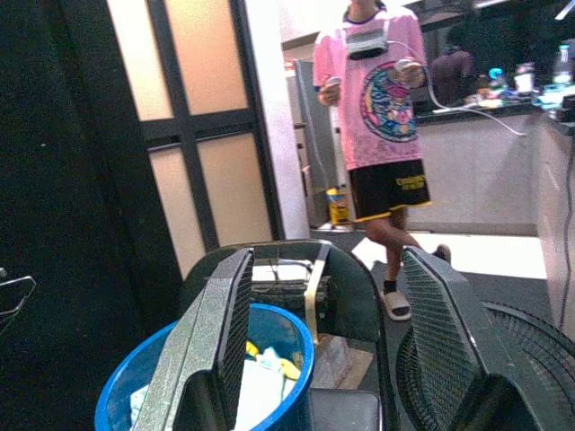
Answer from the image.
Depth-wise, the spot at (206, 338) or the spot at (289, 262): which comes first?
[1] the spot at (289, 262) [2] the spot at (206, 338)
2
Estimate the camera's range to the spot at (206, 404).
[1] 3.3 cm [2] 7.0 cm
2
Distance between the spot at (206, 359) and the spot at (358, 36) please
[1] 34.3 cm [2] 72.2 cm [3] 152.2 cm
3
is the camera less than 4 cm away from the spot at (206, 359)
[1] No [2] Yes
1
